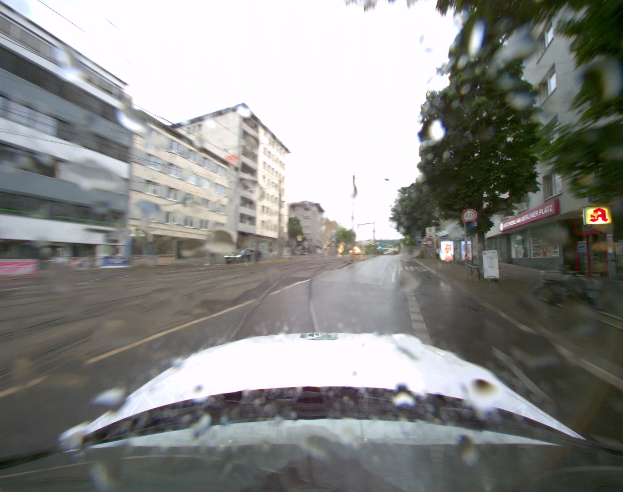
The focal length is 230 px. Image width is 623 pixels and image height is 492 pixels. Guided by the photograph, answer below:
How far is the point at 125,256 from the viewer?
19032 millimetres

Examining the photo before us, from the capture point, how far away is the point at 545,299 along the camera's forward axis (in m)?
4.90

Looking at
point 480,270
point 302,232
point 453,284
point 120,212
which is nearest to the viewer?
point 453,284

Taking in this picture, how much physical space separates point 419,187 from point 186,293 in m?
12.1

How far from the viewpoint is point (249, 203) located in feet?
136

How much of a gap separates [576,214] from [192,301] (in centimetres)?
1755

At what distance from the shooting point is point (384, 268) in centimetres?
1729

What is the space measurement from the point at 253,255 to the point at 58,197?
16.0 meters

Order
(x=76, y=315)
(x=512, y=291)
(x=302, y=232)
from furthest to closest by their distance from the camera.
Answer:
(x=302, y=232) > (x=512, y=291) > (x=76, y=315)

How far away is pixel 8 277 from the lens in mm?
13344

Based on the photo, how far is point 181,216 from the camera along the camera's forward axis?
90.1 ft

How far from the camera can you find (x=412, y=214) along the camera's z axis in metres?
32.6

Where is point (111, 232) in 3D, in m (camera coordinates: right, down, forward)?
(-18.17, -1.02, 20.75)

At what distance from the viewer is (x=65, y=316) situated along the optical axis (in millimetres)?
5122

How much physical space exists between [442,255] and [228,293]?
19.7 m

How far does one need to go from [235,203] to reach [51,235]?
70.8 ft

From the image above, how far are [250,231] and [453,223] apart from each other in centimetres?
3321

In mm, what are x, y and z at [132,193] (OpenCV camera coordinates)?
(-17630, -4855, 22412)

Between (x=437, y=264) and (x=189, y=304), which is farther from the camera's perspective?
(x=437, y=264)

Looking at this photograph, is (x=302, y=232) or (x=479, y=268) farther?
(x=302, y=232)

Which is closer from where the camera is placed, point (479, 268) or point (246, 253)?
point (479, 268)

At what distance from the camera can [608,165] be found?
12.1 ft

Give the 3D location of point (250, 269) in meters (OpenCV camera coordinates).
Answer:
(-4.62, 1.74, 16.45)
